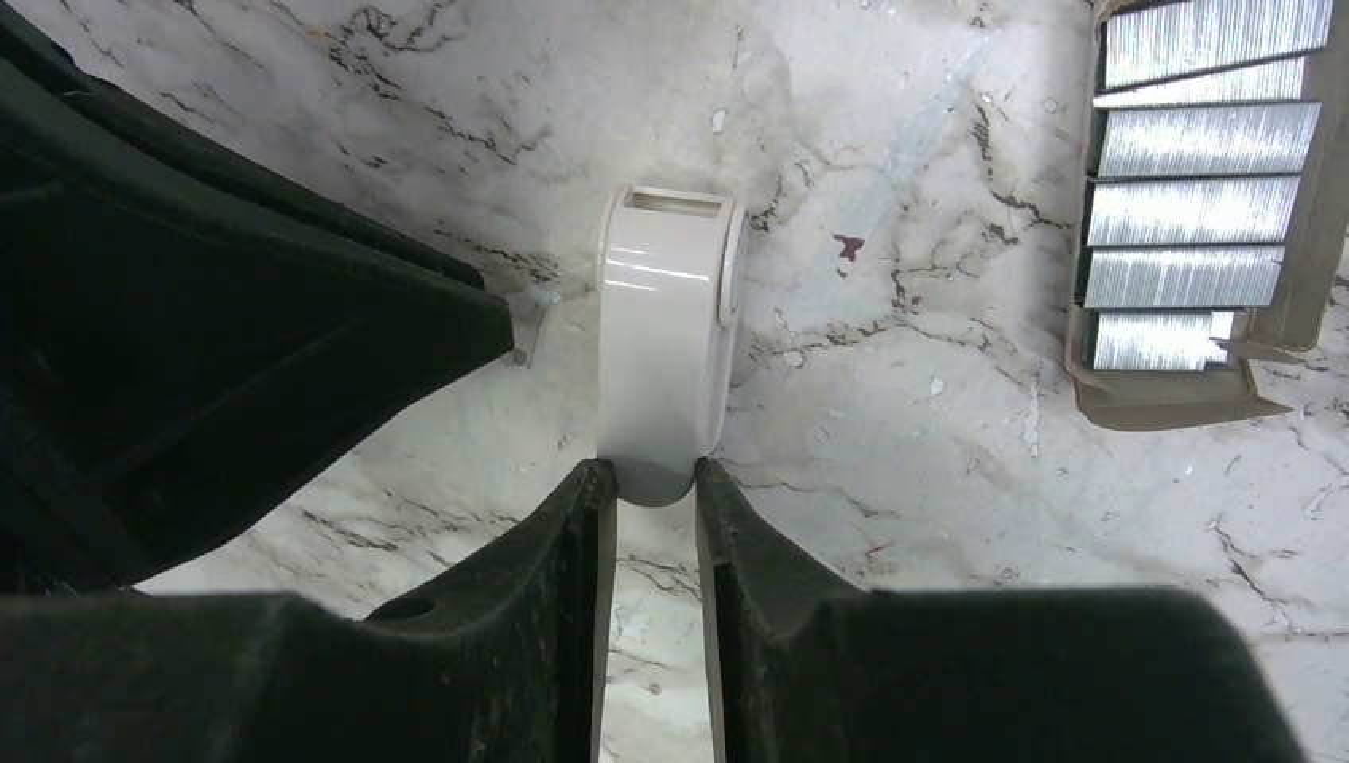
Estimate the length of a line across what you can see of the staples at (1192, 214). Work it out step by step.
Actual span ≈ 1.2 cm
Edges: (1191, 180), (1193, 245)
Span in pixels = √((1193 − 1191)² + (245 − 180)²) = 65 px
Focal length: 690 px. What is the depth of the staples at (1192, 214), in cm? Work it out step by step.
Depth = focal length × actual span / span in pixels = 690 × 1.2 / 65 = 12.7 cm
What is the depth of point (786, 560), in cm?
8.9
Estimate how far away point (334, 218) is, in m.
0.13
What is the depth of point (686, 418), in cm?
13.8
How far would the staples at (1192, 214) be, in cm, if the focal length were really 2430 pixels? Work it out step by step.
Depth = focal length × actual span / span in pixels = 2430 × 1.2 / 65 = 44.9 cm
